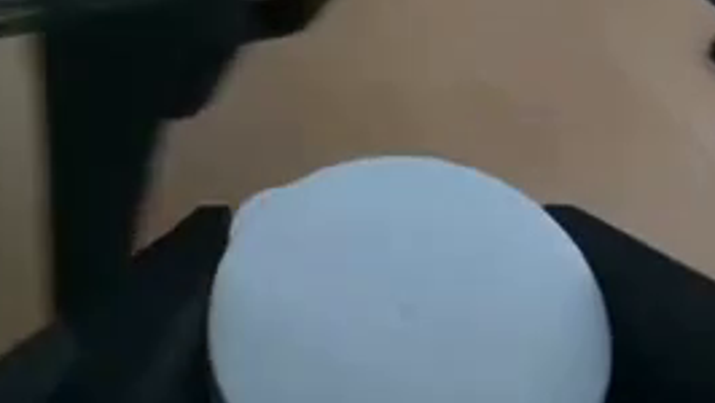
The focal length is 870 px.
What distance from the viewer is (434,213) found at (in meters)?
0.085

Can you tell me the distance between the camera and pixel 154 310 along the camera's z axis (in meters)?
0.077

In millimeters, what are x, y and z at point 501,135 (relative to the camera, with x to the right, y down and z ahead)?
(33, -16, 202)

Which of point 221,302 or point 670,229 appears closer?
point 221,302

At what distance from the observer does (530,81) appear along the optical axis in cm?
21.4

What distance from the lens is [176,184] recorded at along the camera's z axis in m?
0.183

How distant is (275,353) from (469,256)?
0.020 m

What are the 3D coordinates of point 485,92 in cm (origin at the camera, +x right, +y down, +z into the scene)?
(3.0, -2.6, 21.0)

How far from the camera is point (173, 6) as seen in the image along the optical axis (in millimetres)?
116

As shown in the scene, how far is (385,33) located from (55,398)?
0.552ft

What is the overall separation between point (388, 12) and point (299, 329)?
0.517 feet

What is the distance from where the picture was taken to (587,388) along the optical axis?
0.252 ft

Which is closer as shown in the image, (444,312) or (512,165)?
(444,312)

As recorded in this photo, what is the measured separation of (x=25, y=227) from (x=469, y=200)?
4.59 inches

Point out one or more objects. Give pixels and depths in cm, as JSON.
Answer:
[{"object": "white bottle", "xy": [404, 347], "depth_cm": 7.7}]

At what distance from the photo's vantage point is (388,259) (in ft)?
0.269

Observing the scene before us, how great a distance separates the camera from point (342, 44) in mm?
214
